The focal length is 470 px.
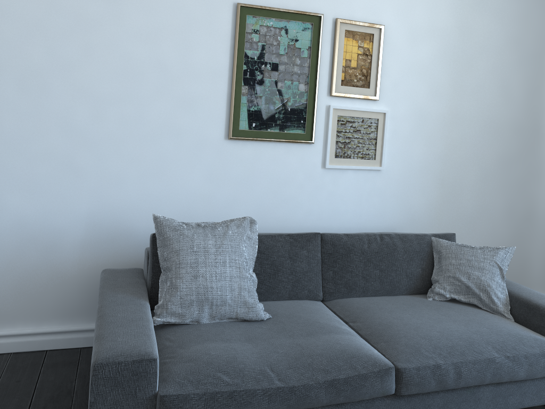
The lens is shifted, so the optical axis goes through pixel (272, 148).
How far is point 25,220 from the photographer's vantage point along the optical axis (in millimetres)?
2514

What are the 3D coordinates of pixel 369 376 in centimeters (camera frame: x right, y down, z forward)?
(39, 91, 187)

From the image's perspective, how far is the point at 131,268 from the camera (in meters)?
2.55

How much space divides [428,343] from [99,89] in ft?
6.90

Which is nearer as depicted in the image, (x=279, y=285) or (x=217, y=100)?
(x=279, y=285)

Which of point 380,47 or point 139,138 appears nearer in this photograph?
point 139,138

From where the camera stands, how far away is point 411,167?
10.7ft

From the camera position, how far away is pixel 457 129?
3.36m

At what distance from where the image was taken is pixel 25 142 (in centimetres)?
249

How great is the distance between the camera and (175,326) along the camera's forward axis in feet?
6.89

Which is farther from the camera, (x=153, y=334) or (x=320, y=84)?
(x=320, y=84)

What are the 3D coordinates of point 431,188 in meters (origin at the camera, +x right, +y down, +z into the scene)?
(1.13, 0.28, 3.32)

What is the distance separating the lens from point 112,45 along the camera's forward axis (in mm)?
2597

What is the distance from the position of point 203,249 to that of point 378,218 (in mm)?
1449

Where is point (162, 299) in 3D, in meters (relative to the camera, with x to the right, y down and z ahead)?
(-0.50, 0.68, 2.13)

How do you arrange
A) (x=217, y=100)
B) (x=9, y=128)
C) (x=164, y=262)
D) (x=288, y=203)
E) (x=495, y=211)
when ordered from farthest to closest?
(x=495, y=211) > (x=288, y=203) > (x=217, y=100) > (x=9, y=128) > (x=164, y=262)

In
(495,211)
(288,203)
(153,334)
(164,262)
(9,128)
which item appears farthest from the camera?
(495,211)

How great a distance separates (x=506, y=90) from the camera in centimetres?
348

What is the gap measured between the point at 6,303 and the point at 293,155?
181 centimetres

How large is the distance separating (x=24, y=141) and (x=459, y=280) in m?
2.50

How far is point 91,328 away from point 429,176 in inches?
93.5

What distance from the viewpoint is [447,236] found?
9.66ft

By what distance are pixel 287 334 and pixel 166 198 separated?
1079 millimetres
